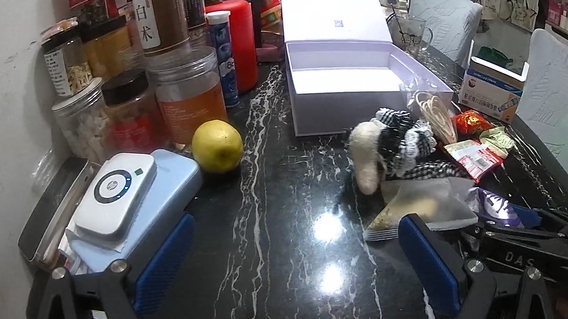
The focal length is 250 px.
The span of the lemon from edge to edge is 5 centimetres.
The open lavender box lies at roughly 44 centimetres from the camera.
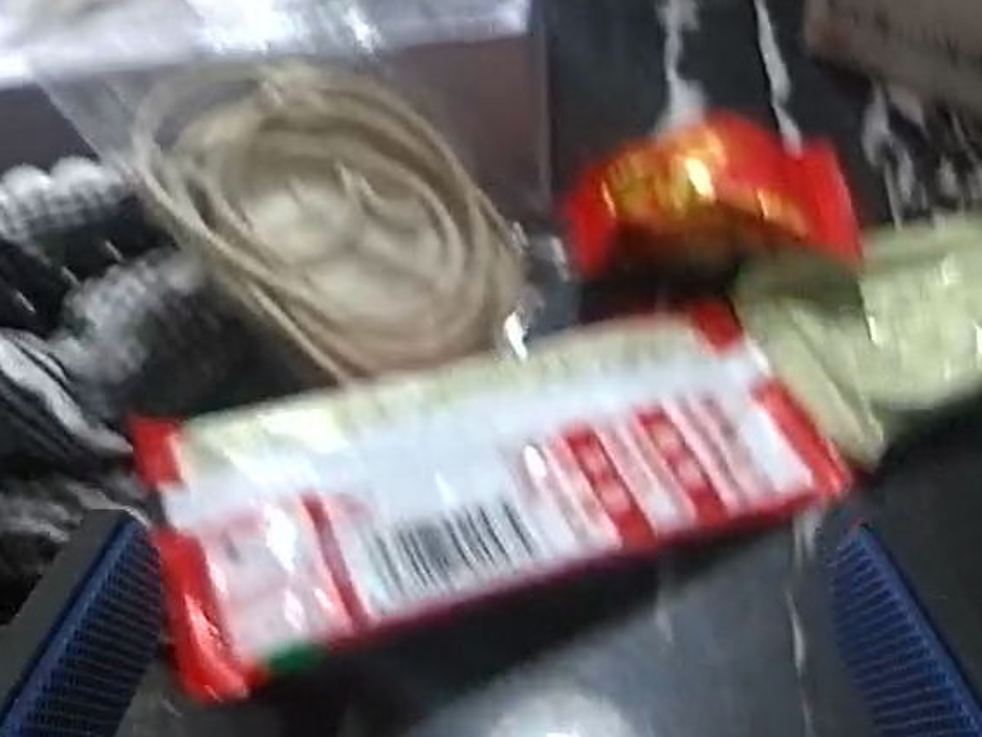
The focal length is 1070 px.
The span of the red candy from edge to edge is 4 centimetres.
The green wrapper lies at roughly 22 centimetres from the camera.
